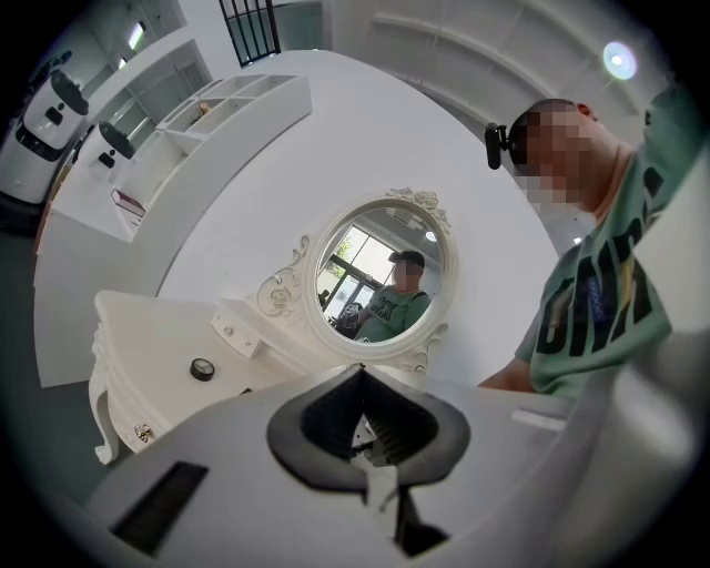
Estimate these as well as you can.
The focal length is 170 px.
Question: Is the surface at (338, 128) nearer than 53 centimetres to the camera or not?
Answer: no

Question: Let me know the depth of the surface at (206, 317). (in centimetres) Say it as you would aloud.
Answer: forty-two centimetres

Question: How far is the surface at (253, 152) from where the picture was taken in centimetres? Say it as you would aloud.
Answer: sixty-six centimetres

